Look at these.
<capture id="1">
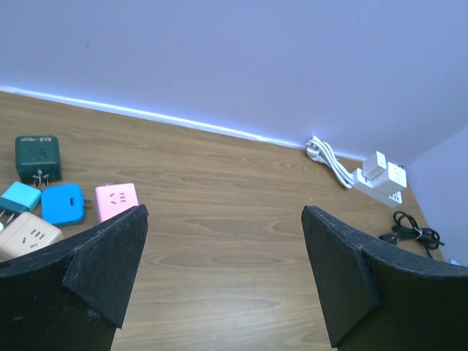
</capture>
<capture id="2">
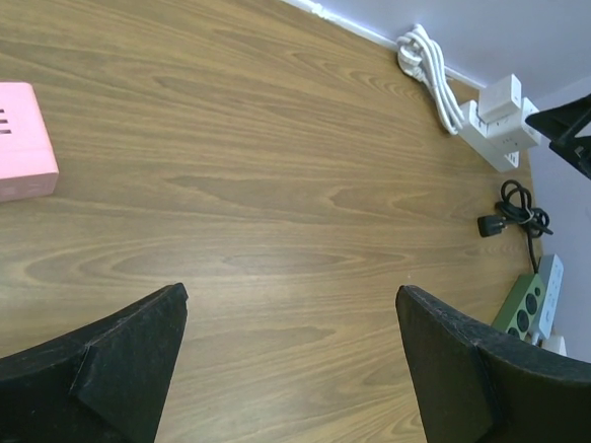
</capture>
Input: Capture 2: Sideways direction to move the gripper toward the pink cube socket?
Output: left
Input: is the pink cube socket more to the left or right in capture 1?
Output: left
